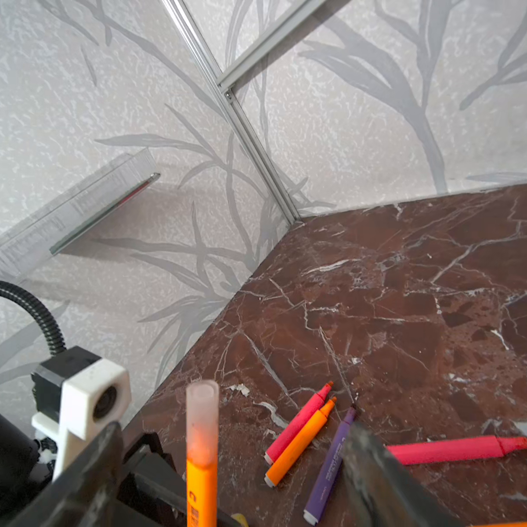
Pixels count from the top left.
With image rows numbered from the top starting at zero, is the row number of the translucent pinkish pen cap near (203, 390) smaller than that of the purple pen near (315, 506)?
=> Yes
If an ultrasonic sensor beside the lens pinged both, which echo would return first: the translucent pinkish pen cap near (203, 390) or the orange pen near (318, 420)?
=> The translucent pinkish pen cap
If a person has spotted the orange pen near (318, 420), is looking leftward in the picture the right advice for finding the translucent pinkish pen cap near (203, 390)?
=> Yes
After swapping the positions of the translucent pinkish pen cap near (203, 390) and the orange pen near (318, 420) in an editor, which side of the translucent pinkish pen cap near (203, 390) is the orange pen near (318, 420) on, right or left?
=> Left
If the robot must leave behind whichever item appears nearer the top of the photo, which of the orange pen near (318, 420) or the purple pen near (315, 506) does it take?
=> The purple pen
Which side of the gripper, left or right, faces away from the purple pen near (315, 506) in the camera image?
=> Left
